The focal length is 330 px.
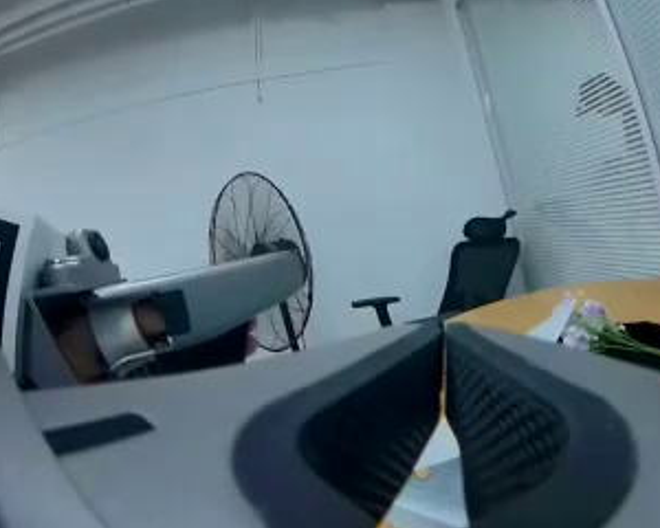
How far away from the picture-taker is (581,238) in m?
1.10

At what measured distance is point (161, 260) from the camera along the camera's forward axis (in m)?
2.18

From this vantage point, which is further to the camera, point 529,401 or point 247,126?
point 247,126

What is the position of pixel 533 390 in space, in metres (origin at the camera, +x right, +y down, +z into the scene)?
(0.041, 0.030, 0.064)

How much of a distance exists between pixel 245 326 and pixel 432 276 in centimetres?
184.1

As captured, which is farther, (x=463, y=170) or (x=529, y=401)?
(x=463, y=170)

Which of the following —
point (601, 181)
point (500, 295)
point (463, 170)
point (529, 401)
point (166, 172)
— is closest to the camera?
point (529, 401)

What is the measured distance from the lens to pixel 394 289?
1981 mm

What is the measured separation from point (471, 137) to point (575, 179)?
91.1 cm

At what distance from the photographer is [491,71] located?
144.8 centimetres

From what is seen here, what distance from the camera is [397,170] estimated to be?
6.249 ft

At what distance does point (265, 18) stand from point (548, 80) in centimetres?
195.9

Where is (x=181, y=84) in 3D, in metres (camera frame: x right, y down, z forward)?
(-1.071, -1.103, 2.065)

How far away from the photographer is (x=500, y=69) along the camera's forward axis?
4.428ft

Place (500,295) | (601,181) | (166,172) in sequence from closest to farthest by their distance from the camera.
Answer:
(601,181) < (500,295) < (166,172)

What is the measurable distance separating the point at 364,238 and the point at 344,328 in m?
0.55

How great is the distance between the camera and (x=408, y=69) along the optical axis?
6.071 ft

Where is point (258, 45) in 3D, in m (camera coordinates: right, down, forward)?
(-0.577, -1.402, 1.984)

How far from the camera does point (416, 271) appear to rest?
1941 millimetres

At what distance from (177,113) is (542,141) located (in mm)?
2212

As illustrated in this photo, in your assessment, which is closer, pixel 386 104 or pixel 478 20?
pixel 478 20

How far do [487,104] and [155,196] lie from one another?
2.16 metres

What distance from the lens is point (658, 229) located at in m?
0.67
